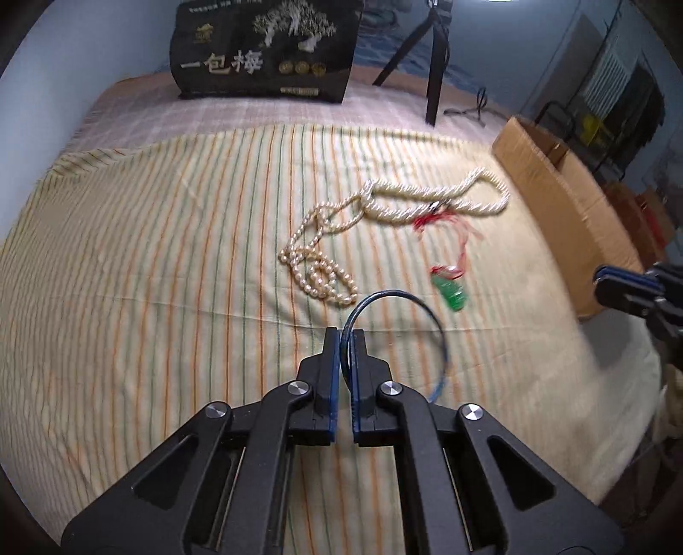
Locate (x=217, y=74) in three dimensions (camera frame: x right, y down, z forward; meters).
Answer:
(-0.153, -0.239, 0.231)

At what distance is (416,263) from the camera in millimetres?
179

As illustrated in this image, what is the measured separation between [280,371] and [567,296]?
274 millimetres

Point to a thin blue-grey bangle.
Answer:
(386, 293)

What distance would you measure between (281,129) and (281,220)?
0.379 feet

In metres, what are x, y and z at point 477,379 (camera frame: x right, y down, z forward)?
(0.087, 0.071, 0.143)

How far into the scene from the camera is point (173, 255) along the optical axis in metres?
0.145

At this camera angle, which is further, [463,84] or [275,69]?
[463,84]

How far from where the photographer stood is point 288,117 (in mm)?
246

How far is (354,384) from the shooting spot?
0.084 metres

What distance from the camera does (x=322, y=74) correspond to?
250 millimetres

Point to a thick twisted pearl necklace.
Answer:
(444,200)

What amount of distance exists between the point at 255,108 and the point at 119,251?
21.3cm

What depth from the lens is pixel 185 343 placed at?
0.123m

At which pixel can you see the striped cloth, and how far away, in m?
(170, 255), 0.145 m

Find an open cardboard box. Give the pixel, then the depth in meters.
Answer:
(555, 205), 0.202 meters

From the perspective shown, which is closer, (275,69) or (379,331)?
(379,331)

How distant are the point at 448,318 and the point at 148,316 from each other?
0.619 feet

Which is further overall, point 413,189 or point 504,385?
point 413,189

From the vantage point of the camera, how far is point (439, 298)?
6.59 inches

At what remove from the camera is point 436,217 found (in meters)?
0.203

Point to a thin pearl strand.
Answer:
(316,265)

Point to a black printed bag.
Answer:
(265, 51)
